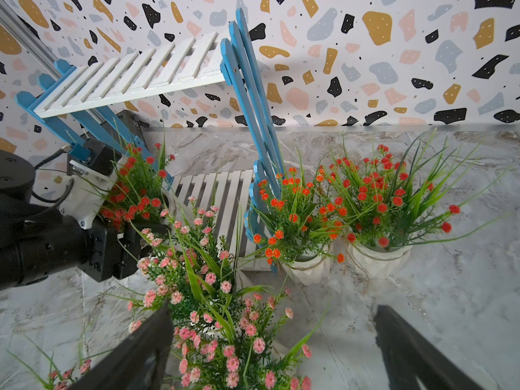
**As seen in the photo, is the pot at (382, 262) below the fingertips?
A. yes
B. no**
B.

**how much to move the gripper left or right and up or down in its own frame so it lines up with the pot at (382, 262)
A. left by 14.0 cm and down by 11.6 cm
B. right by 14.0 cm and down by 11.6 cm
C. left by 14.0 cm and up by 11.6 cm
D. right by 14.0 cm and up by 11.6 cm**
B.

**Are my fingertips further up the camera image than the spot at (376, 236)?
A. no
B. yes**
A.

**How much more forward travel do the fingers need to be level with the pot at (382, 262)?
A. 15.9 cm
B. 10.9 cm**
A.

